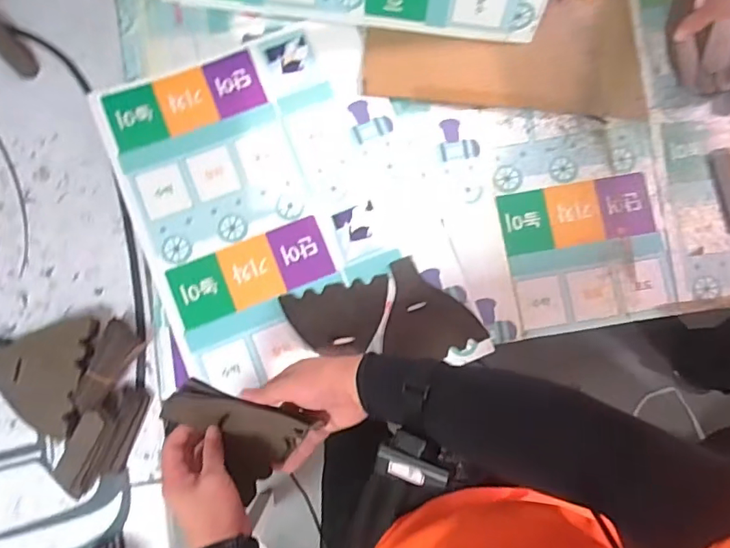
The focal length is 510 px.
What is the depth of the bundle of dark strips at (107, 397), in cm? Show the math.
Opposite edges: (135, 331), (72, 497)
Physical size ~ 22.7 cm
Size in the image = sqrt((135 - 72)**2 + (497 - 331)**2) = 178 px
Distance = focal length * physical size / size in the image = 510 * 22.7 / 178 = 65.0 cm
